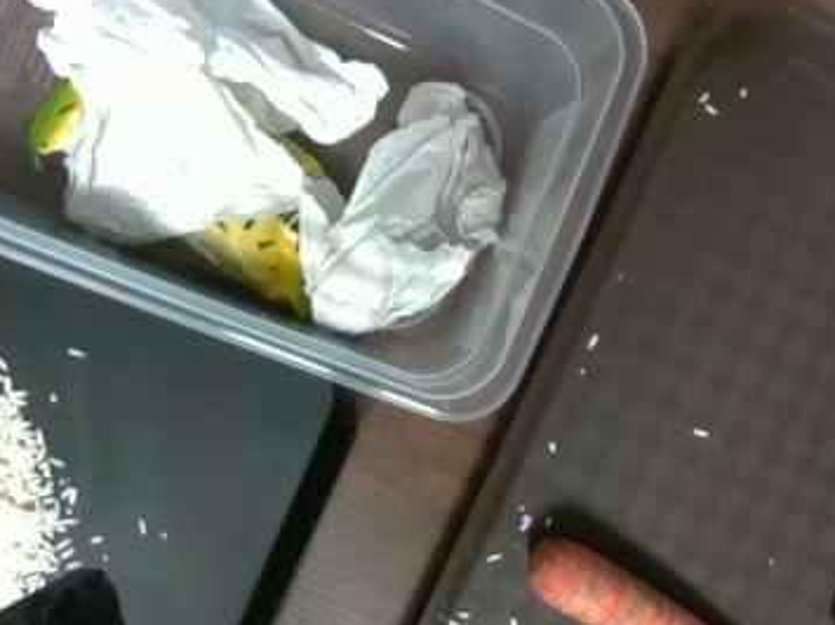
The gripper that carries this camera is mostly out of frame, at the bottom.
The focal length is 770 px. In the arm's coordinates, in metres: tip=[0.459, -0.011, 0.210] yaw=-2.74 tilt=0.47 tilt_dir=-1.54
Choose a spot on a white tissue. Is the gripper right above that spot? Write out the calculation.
White tissue: pixel (386, 254)
Spot straight below the gripper: (374, 408)
Gap right in the image ~ 0.001 m
Gap up in the image ~ 0.057 m
Image right, in the arm's axes = (cos(yaw), sin(yaw)) = (cos(-2.74), sin(-2.74)) = (-0.920, -0.391)
Image up, in the arm's axes = (-sin(yaw), cos(yaw)) = (0.391, -0.920)
Move = gap right * image right + gap up * image up = 0.001 * (-0.920, -0.391) + 0.057 * (0.391, -0.920) = (0.021, -0.053) m
Goal = tip + move = (0.459, -0.011) + (0.021, -0.053) = (0.480, -0.064) m
Length of the move = sqrt(0.021**2 + (-0.053)**2) = 0.057 m
Lined up (within 0.02 m)? 0.057 >= 0.02, so no
